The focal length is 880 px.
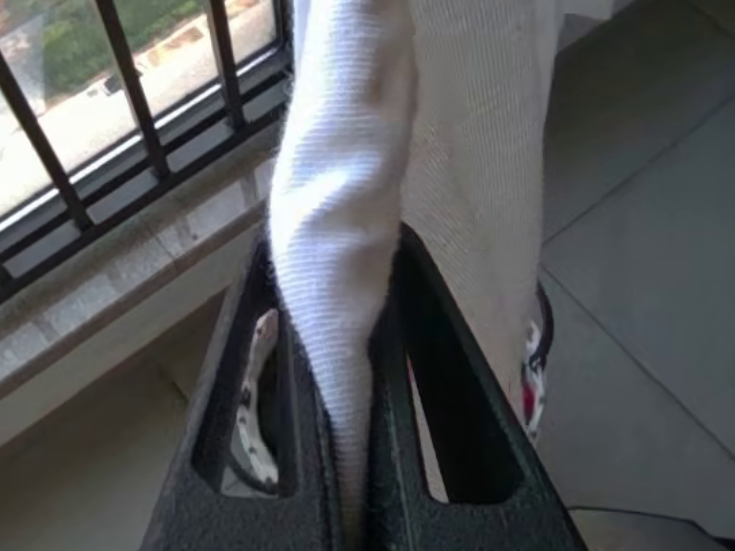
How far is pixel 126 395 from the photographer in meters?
1.437

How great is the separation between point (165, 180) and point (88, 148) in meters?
0.125

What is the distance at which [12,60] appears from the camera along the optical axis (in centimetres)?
97.9

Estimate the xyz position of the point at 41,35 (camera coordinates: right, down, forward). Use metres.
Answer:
(-0.383, -0.282, 0.989)

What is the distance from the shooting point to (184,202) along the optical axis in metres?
1.333

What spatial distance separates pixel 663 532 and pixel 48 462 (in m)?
0.918

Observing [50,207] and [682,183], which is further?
[682,183]

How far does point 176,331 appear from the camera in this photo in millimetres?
1428

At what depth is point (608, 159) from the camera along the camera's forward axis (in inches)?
62.97

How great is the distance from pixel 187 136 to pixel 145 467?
535mm

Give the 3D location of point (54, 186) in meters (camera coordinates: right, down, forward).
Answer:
(-0.456, -0.131, 1.232)

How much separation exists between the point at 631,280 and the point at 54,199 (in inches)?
36.82

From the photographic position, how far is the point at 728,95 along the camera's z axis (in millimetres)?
1659

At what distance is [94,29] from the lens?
1.038 m

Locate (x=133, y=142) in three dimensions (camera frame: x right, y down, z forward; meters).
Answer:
(-0.350, -0.198, 1.274)

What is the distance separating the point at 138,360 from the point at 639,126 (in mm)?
968

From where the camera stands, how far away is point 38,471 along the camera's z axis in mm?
1379

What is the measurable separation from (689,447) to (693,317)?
0.214 metres

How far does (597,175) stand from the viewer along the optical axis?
1587mm
